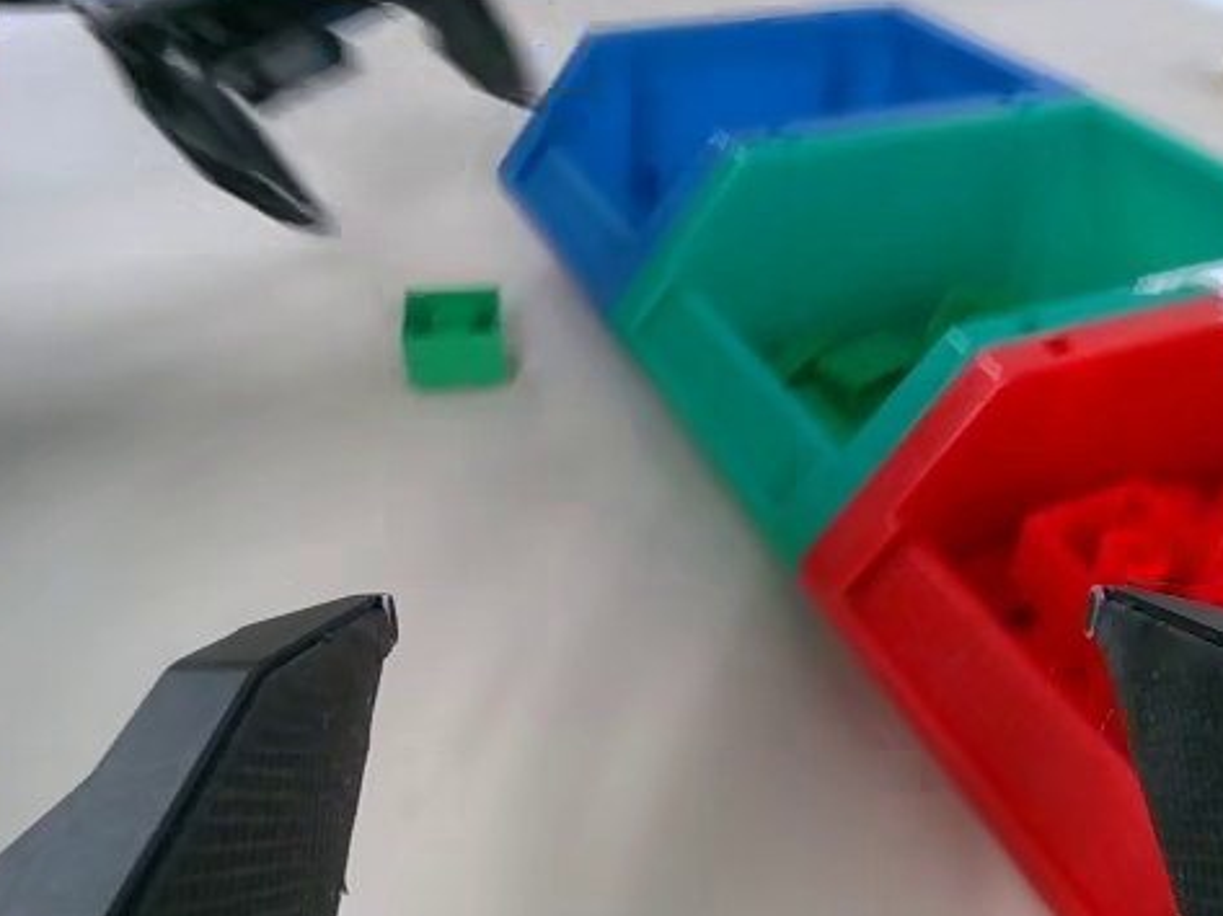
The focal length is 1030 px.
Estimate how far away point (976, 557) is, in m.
0.24
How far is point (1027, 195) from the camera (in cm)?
33.9
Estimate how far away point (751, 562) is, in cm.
27.8
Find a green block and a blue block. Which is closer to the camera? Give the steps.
Green block: pixel (451, 324), depth ≈ 33.2 cm
Blue block: pixel (647, 102), depth ≈ 38.1 cm
Compare the depths: 33.2 < 38.1
Closer: green block
